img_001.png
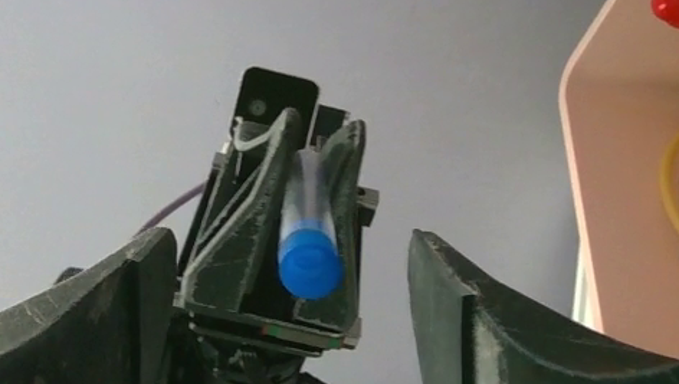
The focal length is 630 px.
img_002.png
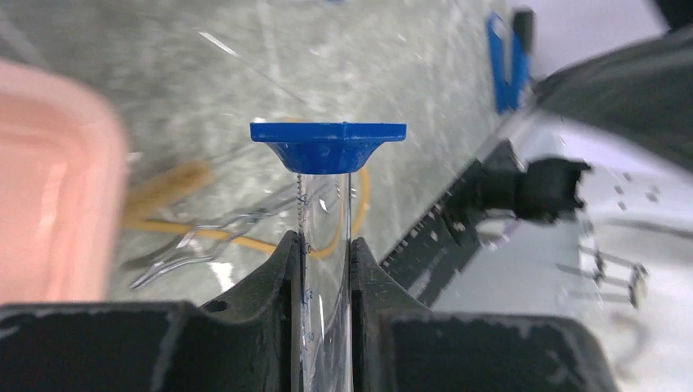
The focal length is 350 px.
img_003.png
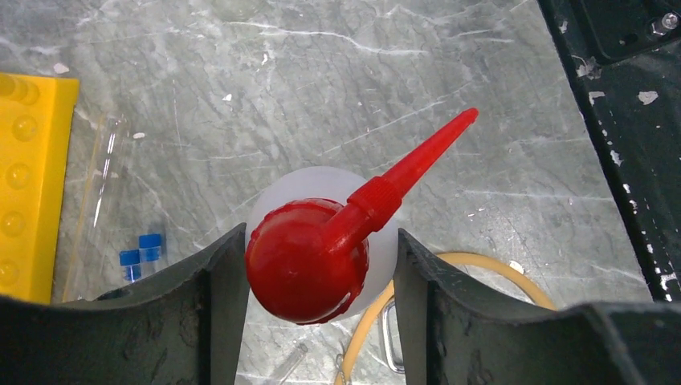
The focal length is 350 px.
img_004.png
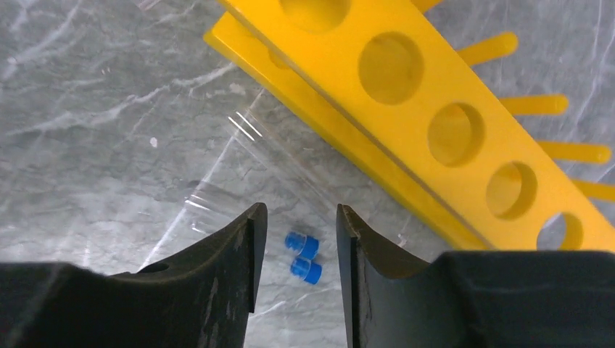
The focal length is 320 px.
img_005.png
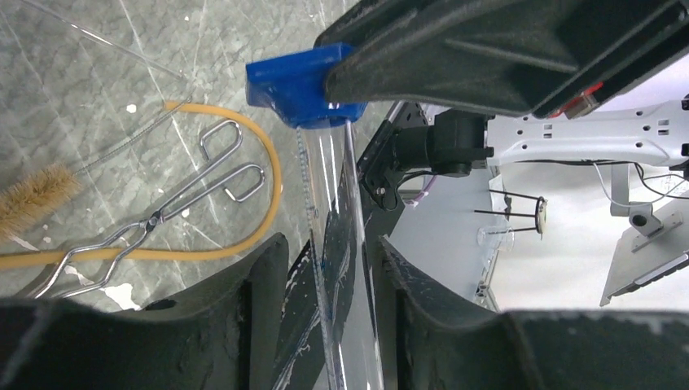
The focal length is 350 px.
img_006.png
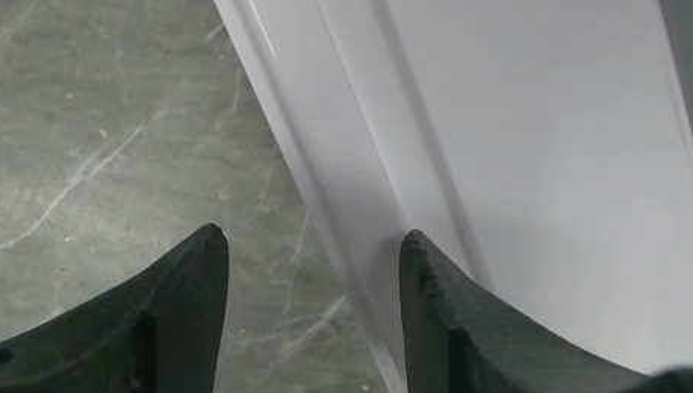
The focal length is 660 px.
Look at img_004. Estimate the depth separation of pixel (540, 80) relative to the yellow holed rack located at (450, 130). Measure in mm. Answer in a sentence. It's 104mm farther away.
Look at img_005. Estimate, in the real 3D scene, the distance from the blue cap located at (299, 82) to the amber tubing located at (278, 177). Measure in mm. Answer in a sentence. I'd say 285mm.
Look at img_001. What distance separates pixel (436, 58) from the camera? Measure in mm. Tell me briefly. 714mm or so.
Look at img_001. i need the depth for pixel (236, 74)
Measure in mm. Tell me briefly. 703mm, roughly.
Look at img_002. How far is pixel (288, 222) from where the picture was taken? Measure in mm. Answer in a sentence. Pixel (288, 222) sits about 366mm away.
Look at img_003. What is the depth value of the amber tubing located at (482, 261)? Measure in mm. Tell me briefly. Around 217mm.
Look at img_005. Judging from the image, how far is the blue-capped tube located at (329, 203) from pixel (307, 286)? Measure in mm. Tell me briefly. About 321mm apart.
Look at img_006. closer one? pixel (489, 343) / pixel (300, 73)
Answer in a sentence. Pretty sure it's pixel (489, 343).
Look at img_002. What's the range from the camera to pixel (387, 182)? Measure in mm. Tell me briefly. Approximately 444mm.
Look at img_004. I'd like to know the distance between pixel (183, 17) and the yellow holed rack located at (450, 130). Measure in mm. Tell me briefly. Best guess: 146mm.
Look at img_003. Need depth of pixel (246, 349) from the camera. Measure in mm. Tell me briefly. 227mm, roughly.
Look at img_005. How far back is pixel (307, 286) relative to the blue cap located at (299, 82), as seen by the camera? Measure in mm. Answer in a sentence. It's 314mm farther away.
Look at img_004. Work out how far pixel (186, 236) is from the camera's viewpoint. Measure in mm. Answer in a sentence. Pixel (186, 236) sits about 183mm away.
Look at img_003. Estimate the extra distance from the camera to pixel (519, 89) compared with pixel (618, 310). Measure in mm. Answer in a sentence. The gap is 186mm.
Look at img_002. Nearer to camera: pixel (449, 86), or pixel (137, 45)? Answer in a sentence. Pixel (137, 45) is the nearer one.
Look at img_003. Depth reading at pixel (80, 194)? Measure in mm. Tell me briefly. Roughly 237mm from the viewpoint.
